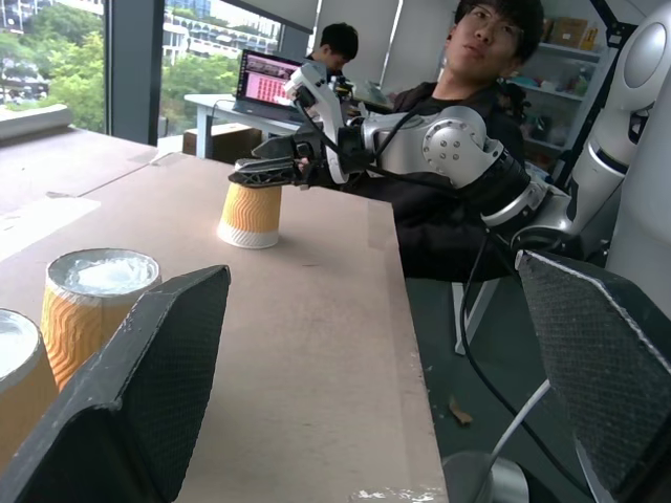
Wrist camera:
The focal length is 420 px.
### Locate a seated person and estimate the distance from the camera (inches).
483,52, 35 inches

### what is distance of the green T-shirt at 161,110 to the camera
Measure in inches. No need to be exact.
no green T-shirt in this image

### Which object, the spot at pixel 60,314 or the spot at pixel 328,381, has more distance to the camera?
the spot at pixel 328,381

